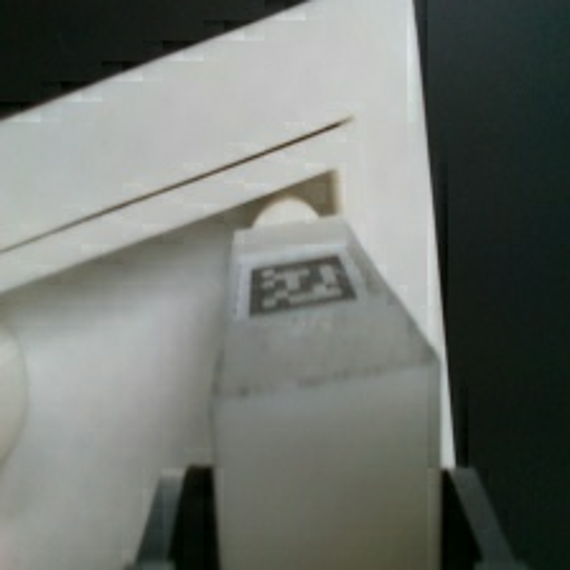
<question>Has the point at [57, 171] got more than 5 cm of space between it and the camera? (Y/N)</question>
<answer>Y</answer>
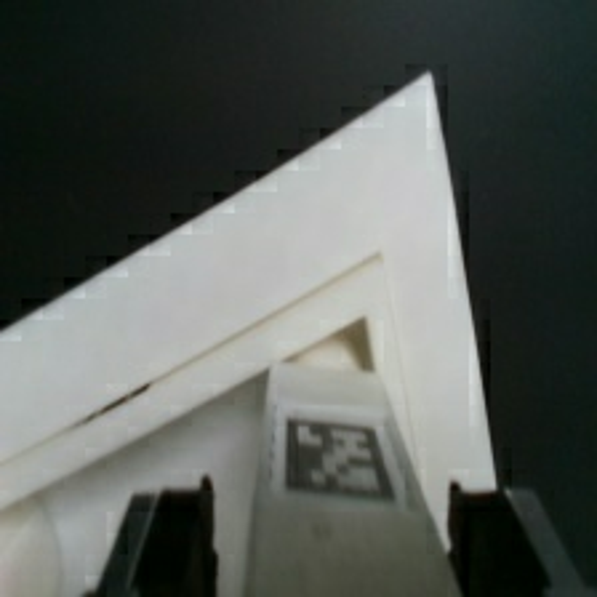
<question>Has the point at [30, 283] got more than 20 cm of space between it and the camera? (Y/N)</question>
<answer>N</answer>
